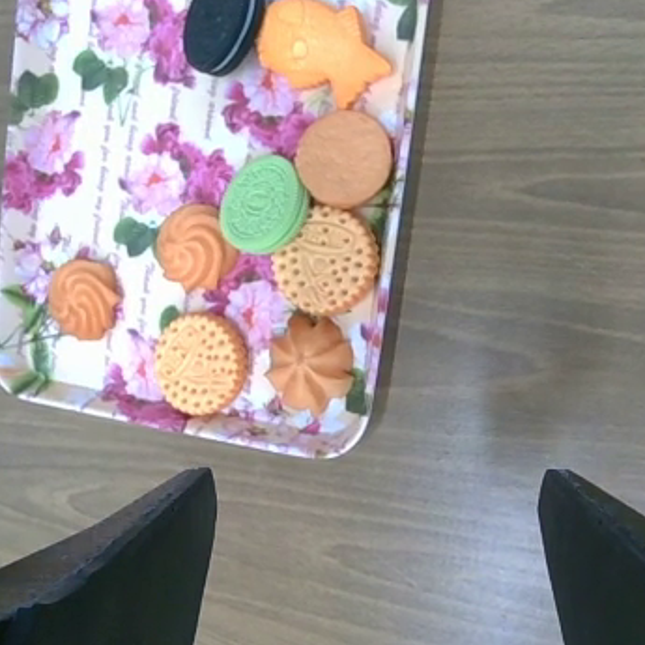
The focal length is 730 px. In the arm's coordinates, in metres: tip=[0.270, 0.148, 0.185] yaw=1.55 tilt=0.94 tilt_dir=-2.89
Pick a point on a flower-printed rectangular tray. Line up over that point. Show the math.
Flower-printed rectangular tray: pixel (124, 137)
Spot straight below the gripper: (511, 454)
Error right in the picture ≈ -0.186 m
Error up in the picture ≈ 0.154 m
Picture right, in the arm's axes = (cos(yaw), sin(yaw)) = (cos(1.55), sin(1.55)) = (0.021, 1.000)
Picture up, in the arm's axes = (-sin(yaw), cos(yaw)) = (-1.000, 0.021)
Move = error right * picture right + error up * picture up = -0.186 * (0.021, 1.000) + 0.154 * (-1.000, 0.021) = (-0.158, -0.183) m
New position = tip + move = (0.270, 0.148) + (-0.158, -0.183) = (0.112, -0.035) m
Distance to move = sqrt((-0.158)^2 + (-0.183)^2) = 0.242 m
Already lined up (within 0.02 m)? 0.242 >= 0.02, so no
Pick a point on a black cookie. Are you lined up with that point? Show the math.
Black cookie: pixel (227, 8)
Spot straight below the gripper: (511, 454)
Error right in the picture ≈ -0.114 m
Error up in the picture ≈ 0.193 m
Picture right, in the arm's axes = (cos(yaw), sin(yaw)) = (cos(1.55), sin(1.55)) = (0.021, 1.000)
Picture up, in the arm's axes = (-sin(yaw), cos(yaw)) = (-1.000, 0.021)
Move = error right * picture right + error up * picture up = -0.114 * (0.021, 1.000) + 0.193 * (-1.000, 0.021) = (-0.195, -0.110) m
New position = tip + move = (0.270, 0.148) + (-0.195, -0.110) = (0.075, 0.038) m
Distance to move = sqrt((-0.195)^2 + (-0.110)^2) = 0.224 m
Lined up (within 0.02 m)? 0.224 >= 0.02, so no
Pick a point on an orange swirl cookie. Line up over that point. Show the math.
Orange swirl cookie: pixel (199, 258)
Spot straight below the gripper: (511, 454)
Error right in the picture ≈ -0.137 m
Error up in the picture ≈ 0.088 m
Picture right, in the arm's axes = (cos(yaw), sin(yaw)) = (cos(1.55), sin(1.55)) = (0.021, 1.000)
Picture up, in the arm's axes = (-sin(yaw), cos(yaw)) = (-1.000, 0.021)
Move = error right * picture right + error up * picture up = -0.137 * (0.021, 1.000) + 0.088 * (-1.000, 0.021) = (-0.091, -0.135) m
New position = tip + move = (0.270, 0.148) + (-0.091, -0.135) = (0.179, 0.013) m
Distance to move = sqrt((-0.091)^2 + (-0.135)^2) = 0.163 m
Already lined up (within 0.02 m)? 0.163 >= 0.02, so no
